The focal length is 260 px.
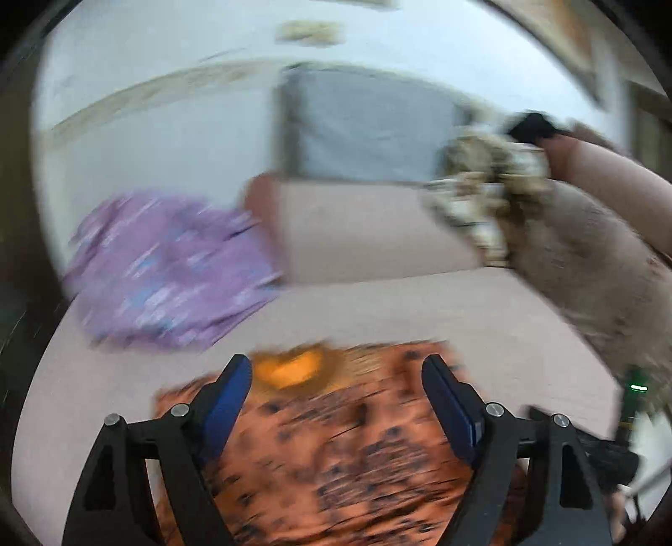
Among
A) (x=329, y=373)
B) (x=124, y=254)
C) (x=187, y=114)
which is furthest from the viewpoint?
(x=187, y=114)

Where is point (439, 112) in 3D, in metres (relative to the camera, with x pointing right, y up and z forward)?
(0.350, 0.588, 0.658)

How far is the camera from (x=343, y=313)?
1.713 feet

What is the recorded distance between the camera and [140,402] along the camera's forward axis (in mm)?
287

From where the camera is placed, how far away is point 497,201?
67.9 cm

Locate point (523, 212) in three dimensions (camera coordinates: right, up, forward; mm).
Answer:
(634, 257, 669)

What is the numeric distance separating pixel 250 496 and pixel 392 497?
158 millimetres

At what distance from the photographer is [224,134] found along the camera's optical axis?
63.7 cm

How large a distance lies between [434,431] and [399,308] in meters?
0.305

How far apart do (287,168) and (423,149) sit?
1.435ft

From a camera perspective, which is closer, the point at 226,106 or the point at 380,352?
the point at 380,352

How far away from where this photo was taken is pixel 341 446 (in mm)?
265

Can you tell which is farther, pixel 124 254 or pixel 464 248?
pixel 464 248

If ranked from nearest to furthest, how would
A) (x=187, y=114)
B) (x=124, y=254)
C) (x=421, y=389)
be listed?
(x=421, y=389) < (x=124, y=254) < (x=187, y=114)

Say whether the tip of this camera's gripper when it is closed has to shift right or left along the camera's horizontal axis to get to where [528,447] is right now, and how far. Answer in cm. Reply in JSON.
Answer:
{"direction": "right", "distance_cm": 6.2}

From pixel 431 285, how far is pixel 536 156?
584mm

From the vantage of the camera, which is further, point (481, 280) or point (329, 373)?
point (481, 280)

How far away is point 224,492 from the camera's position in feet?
0.655

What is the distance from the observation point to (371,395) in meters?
0.331

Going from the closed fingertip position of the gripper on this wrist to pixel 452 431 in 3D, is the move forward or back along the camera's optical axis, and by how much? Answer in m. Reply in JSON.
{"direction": "back", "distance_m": 0.055}

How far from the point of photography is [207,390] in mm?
82

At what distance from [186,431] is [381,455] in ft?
0.874

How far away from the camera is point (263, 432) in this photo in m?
0.271

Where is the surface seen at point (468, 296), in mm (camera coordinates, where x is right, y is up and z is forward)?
(342, -19, 600)

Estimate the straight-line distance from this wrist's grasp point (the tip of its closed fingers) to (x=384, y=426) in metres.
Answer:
0.216

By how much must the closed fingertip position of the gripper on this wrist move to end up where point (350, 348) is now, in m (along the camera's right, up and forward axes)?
(0.027, -0.063, 0.286)

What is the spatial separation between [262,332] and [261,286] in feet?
0.369
